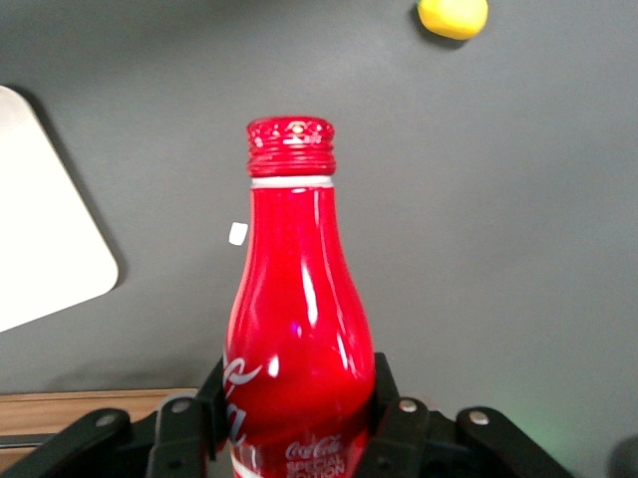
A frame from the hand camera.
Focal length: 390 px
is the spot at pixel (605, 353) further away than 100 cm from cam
No.
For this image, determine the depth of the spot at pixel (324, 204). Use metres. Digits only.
0.119
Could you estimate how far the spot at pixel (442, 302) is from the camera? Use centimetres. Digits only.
55.8
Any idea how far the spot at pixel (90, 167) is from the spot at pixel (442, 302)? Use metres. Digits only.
0.498
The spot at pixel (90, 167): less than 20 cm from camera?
No.
